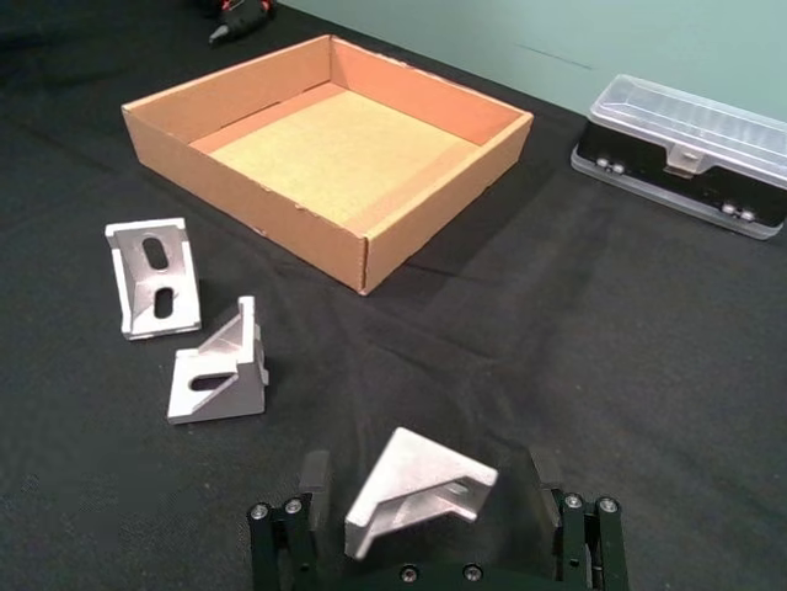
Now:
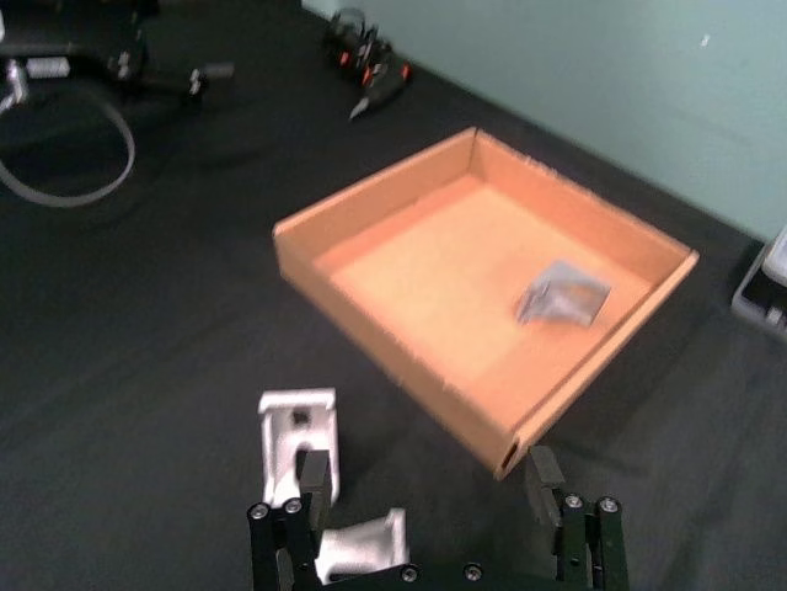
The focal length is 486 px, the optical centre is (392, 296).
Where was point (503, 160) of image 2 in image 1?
[358, 59]
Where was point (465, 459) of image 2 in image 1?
[331, 287]
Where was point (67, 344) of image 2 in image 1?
out of view
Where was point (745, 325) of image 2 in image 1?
[583, 174]
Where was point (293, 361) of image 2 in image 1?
hidden
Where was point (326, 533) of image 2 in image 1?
[188, 349]
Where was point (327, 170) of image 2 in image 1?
hidden
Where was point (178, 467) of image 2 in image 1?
[25, 321]
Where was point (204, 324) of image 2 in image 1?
[54, 207]
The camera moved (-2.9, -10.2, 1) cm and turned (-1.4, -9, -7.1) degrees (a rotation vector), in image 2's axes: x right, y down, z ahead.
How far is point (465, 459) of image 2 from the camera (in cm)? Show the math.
In image 1: (331, 287)
Lens distortion: small
With the camera's turn undone = (331, 287) rotated by (1.4, 9, 7.1) degrees = (410, 273)
Shift in y = 273 - 459 = -186 px
Pixels from centre = 273 - 296 = -23 px
Depth = (focal length * move down - pixels from centre * move ahead) / shift = (486 * (-10.2) - (-23) * 1) / (-186) = (-4957.2 - (-23)) / (-186) = -4934.2 / (-186) = 26.5 cm
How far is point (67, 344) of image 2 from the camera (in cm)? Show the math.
In image 1: out of view, so can't triangulate
Estimated depth ≈ 29.3 cm
